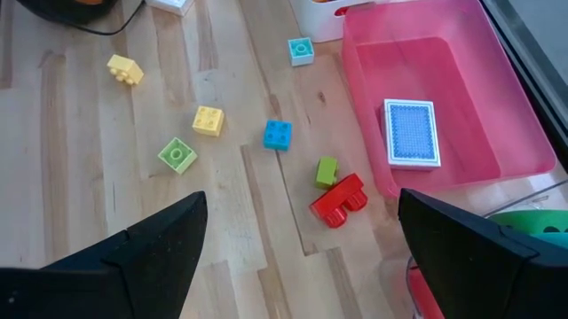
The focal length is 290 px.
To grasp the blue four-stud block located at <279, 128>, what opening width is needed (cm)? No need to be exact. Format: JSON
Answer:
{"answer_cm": 3}
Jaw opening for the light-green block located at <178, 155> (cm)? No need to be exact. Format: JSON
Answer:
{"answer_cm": 4}
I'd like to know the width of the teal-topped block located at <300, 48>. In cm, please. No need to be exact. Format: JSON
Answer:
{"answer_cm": 4}
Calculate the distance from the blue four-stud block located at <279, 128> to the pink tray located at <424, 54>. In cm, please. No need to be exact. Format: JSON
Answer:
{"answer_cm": 26}
